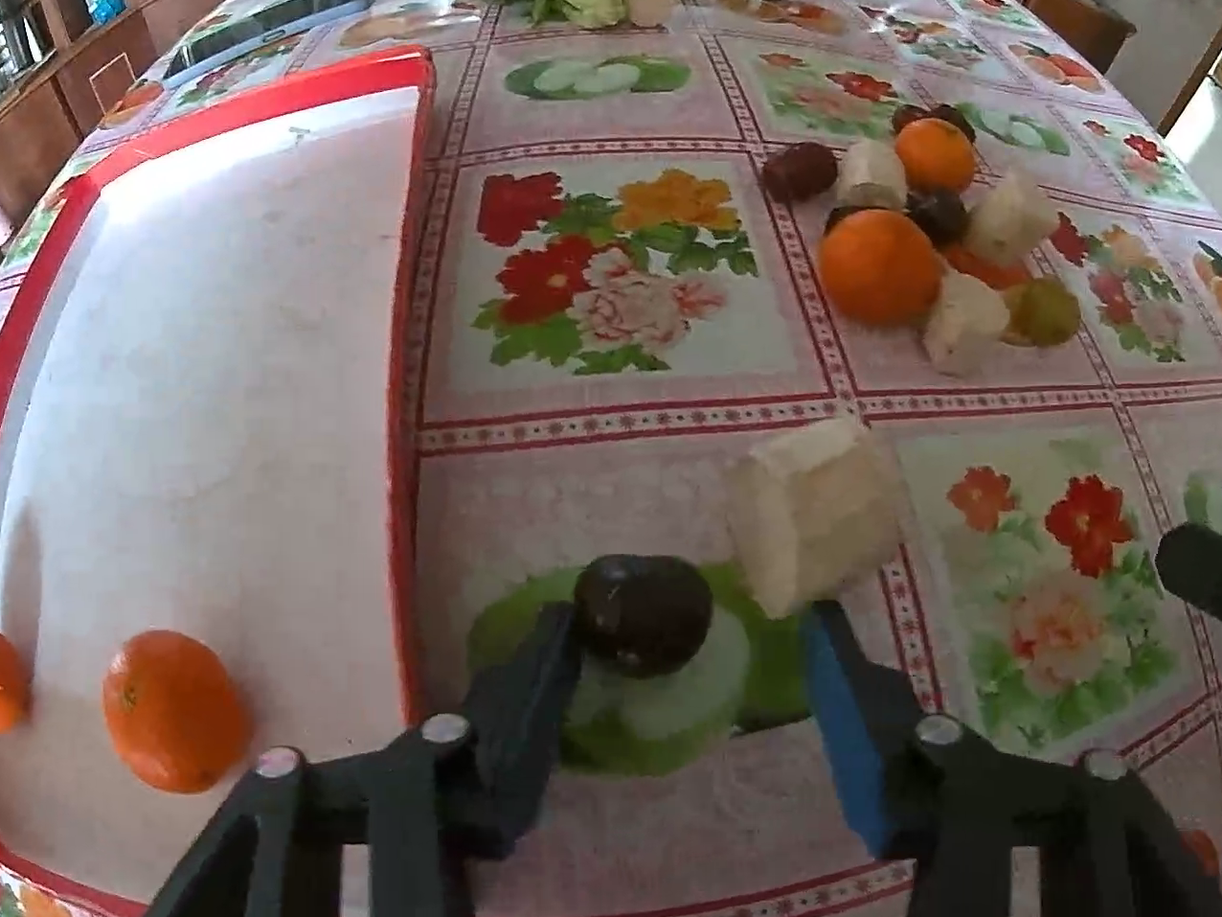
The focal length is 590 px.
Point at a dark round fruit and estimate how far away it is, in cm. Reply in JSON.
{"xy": [642, 608], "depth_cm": 10.9}
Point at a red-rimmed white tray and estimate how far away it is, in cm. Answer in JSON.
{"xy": [184, 440], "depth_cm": 12.7}
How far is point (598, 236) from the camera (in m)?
0.18
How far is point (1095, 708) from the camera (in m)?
0.13
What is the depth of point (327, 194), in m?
0.17
